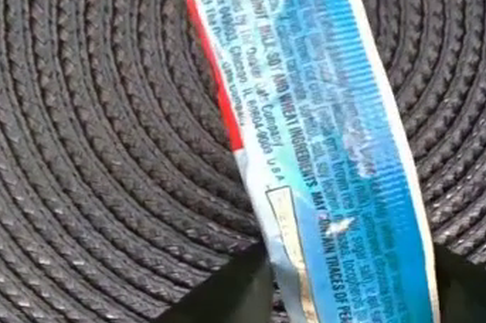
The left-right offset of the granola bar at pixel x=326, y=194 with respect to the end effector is 5mm to the left.
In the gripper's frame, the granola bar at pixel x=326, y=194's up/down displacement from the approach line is 22mm up.
